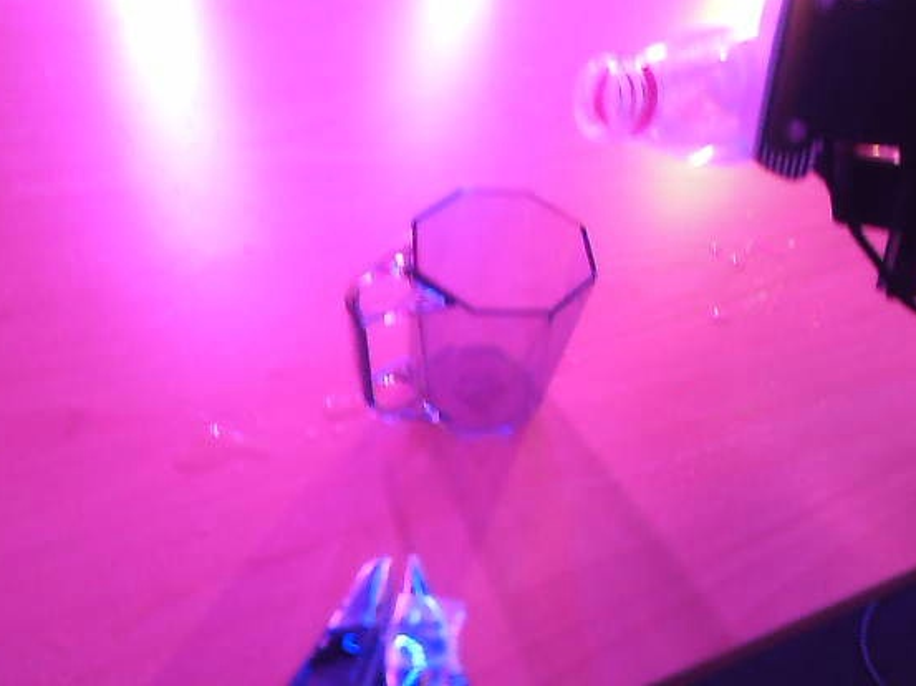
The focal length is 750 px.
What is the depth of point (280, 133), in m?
0.53
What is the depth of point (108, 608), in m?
0.30
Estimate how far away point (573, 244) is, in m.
0.33
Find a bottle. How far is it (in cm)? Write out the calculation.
Pixel: (684, 96)
Endpoints: (660, 150), (676, 40)
Apparent size = √((676 − 660)² + (150 − 40)²) = 111 px
True size ≈ 4.4 cm
Distance from the camera = focal length × true size ÷ apparent size = 750 × 4.4 ÷ 111 = 29.7 cm
